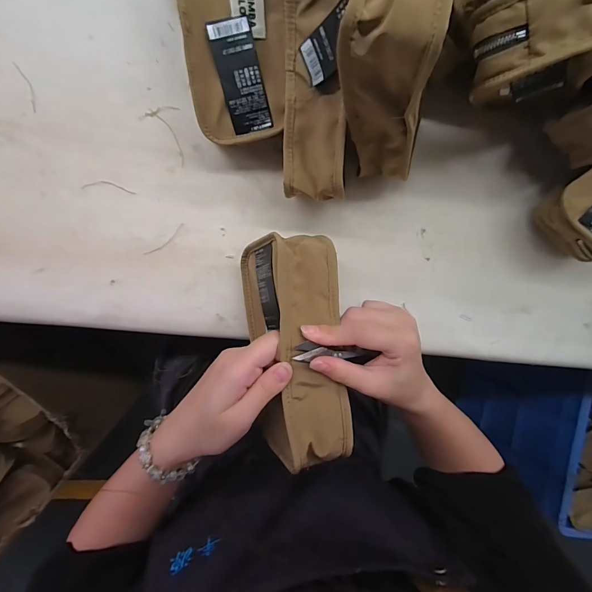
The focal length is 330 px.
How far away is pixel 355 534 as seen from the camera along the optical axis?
0.844 ft

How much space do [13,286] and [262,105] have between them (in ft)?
0.971

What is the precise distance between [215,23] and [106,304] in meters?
0.268

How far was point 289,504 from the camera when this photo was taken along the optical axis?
0.952ft

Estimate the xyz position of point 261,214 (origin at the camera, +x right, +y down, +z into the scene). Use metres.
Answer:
(-0.036, -0.085, 0.346)

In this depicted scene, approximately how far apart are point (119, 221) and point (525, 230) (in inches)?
17.72

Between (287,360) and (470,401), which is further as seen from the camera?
(470,401)

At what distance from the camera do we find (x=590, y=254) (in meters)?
0.336

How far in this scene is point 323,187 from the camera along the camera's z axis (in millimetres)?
279

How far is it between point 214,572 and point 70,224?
1.077 ft

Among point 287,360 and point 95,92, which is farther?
point 95,92

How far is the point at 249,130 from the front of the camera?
0.298 metres

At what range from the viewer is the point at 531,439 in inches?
34.69

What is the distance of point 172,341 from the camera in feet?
1.733

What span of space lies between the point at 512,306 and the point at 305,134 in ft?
1.032

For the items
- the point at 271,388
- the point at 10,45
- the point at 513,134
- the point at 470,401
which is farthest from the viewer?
the point at 470,401

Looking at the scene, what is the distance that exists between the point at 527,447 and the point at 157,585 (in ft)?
3.231

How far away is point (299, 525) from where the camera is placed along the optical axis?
26.4 cm

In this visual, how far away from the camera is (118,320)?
1.104 ft

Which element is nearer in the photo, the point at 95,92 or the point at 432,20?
the point at 432,20

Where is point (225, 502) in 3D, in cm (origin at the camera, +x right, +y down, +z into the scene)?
(-6.9, 20.0, 32.2)

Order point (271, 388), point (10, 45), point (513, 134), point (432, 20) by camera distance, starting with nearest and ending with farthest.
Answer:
point (432, 20)
point (271, 388)
point (10, 45)
point (513, 134)

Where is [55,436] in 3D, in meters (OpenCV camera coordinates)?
(-0.563, 0.328, 0.778)
